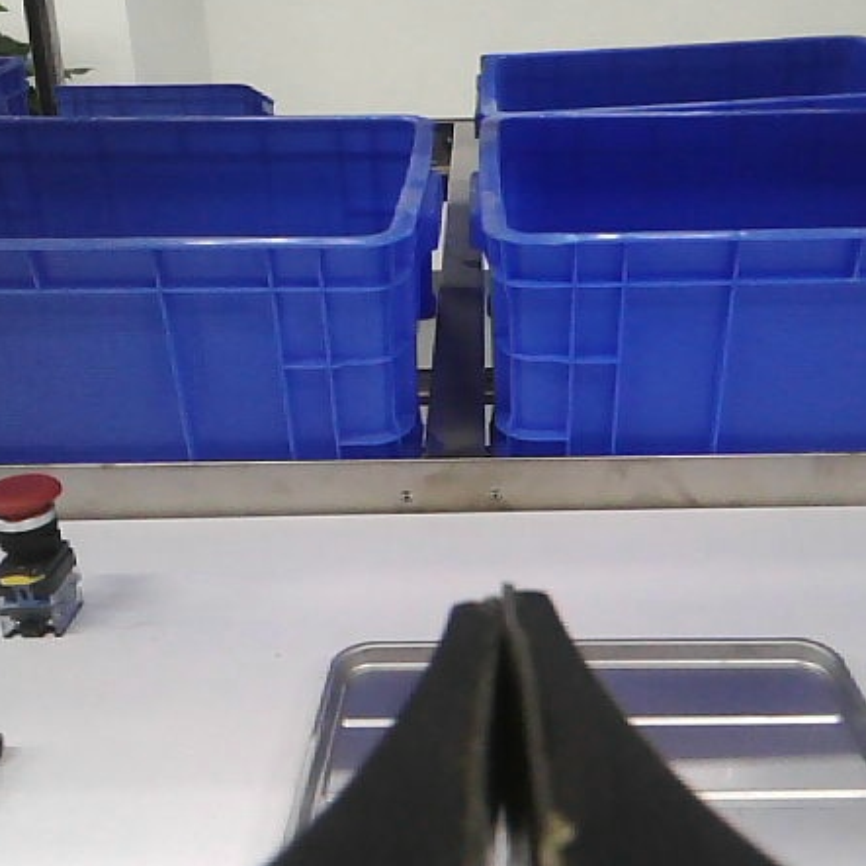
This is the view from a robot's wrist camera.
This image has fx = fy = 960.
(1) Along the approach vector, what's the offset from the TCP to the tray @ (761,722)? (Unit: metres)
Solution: 0.251
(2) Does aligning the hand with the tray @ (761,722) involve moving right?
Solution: yes
